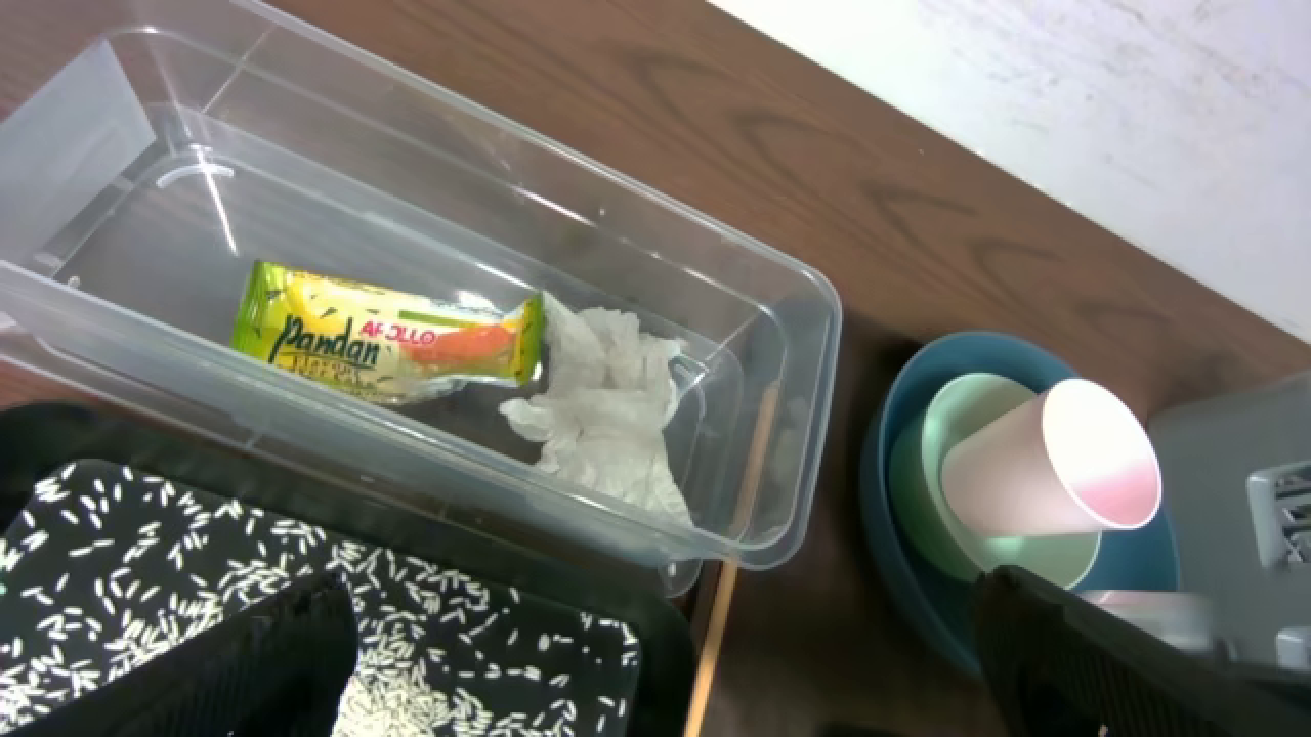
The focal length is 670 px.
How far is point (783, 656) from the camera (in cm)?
32.4
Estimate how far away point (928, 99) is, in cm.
52.3
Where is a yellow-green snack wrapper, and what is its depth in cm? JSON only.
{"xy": [390, 344], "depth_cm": 30.4}
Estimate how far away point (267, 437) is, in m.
0.28
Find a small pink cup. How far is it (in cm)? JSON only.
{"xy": [1053, 473], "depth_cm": 31.9}
